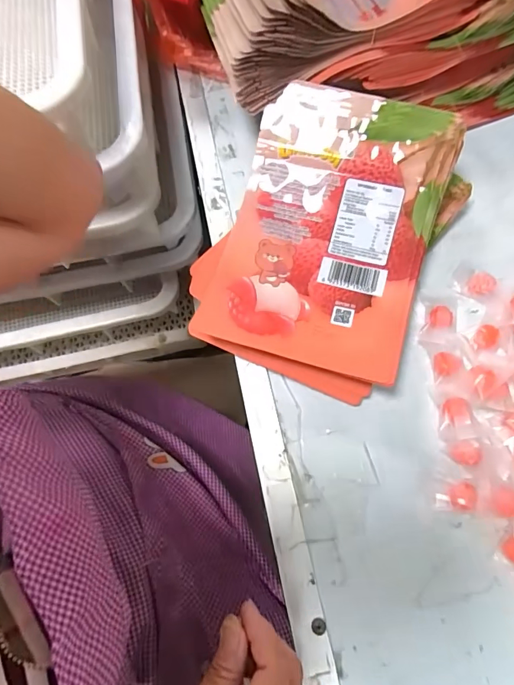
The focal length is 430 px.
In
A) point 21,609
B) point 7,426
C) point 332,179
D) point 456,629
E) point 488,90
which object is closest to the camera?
point 21,609

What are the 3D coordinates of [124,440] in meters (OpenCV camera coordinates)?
(-0.120, 0.090, 0.394)

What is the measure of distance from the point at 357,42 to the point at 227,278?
24.8 cm

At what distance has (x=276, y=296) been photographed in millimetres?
357

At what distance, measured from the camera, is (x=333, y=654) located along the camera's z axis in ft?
0.960

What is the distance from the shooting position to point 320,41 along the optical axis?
38.5cm

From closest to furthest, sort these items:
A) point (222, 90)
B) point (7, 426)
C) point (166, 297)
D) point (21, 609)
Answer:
point (21, 609) < point (7, 426) < point (222, 90) < point (166, 297)

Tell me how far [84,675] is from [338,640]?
0.174m

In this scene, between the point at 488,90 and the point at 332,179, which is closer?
the point at 332,179

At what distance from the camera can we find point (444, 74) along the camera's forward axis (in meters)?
0.422

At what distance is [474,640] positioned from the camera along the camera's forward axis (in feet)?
0.959

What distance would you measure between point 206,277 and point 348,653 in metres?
0.299

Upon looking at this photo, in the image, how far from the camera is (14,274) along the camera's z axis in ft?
0.867

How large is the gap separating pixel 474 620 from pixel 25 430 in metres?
0.316

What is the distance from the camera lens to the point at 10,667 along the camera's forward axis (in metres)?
0.185

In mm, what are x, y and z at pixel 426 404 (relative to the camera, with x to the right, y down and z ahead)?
(138, 50, 350)

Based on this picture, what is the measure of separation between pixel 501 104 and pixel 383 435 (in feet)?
1.252

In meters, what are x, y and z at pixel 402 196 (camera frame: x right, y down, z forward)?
(0.124, -0.124, 0.368)

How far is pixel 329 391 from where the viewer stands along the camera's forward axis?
356 mm

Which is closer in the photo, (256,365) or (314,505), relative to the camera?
(314,505)

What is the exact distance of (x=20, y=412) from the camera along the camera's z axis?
244 millimetres

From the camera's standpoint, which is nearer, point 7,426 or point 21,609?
point 21,609

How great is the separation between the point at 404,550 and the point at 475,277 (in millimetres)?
236
